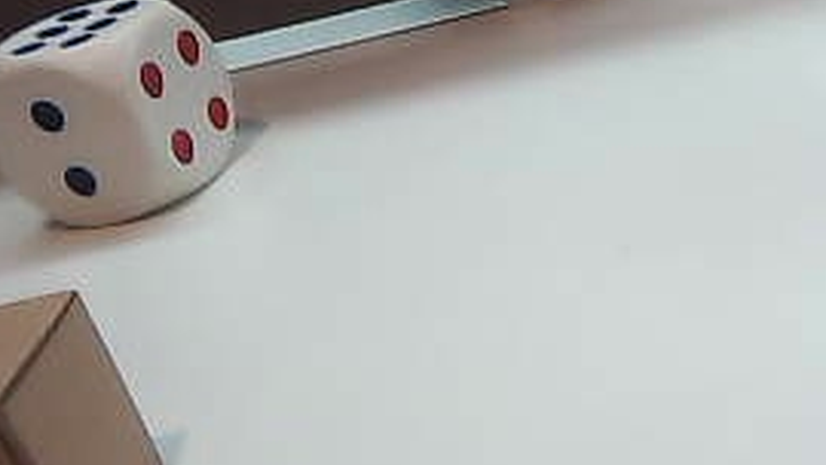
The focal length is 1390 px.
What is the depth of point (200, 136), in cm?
64.5
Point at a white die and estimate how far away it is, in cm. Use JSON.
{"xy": [105, 99], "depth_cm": 59.9}
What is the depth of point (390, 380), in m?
0.457
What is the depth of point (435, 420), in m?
0.430
